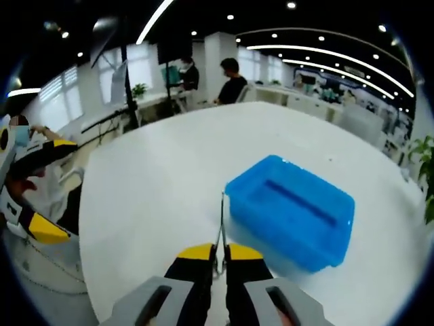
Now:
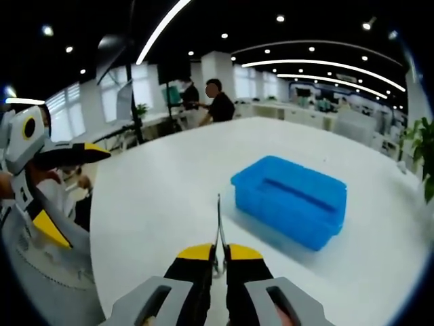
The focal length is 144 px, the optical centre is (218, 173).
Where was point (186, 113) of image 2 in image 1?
[185, 93]
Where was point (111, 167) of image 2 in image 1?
[103, 156]
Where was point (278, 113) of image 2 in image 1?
[282, 98]
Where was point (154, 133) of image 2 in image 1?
[152, 114]
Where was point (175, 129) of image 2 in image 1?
[174, 109]
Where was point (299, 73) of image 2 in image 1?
[305, 60]
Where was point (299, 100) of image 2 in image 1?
[303, 87]
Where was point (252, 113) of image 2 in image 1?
[255, 96]
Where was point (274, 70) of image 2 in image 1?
[280, 55]
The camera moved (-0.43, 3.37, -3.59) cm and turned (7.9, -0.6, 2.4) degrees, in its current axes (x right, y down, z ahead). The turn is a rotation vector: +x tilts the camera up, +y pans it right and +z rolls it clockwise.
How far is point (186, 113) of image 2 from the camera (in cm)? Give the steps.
In image 1: (185, 93)
Lens distortion: too large to triangulate
Depth ≈ 210.6 cm
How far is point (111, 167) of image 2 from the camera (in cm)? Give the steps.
In image 1: (103, 156)
Lens distortion: too large to triangulate
Depth ≈ 43.2 cm
